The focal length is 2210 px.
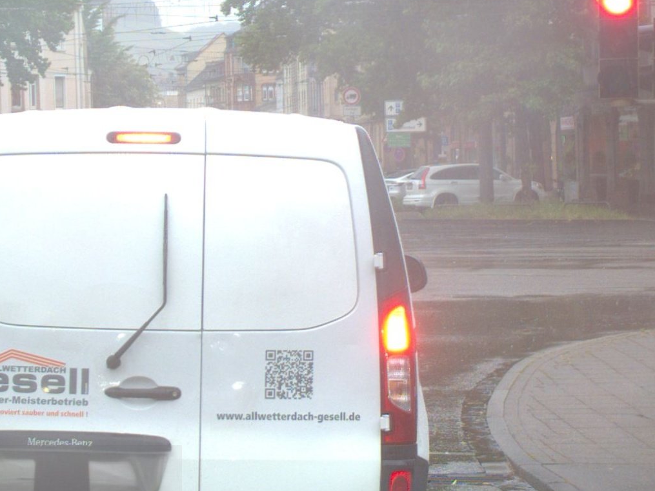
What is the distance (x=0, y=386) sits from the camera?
6.88 metres

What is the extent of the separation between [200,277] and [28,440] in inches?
28.8

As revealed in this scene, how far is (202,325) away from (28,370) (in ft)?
1.84

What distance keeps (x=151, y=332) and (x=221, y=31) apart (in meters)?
0.95

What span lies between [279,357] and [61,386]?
68 centimetres

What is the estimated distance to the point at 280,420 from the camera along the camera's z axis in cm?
685

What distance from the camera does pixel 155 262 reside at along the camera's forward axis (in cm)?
683

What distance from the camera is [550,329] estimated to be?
6.96 meters

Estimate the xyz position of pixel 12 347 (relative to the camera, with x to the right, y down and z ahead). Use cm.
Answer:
(-98, 31, 683)

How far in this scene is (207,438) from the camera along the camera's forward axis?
6.81 metres

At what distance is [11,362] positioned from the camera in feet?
22.4

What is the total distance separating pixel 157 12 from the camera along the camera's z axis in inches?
268

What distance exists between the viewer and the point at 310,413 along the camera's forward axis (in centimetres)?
686

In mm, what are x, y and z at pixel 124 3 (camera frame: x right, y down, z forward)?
(-625, -740, 6782)

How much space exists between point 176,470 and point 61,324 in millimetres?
574

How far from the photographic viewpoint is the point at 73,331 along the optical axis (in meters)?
6.85

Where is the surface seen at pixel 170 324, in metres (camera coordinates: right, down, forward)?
(-0.48, 0.24, 6.83)

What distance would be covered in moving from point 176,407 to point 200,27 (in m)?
1.16
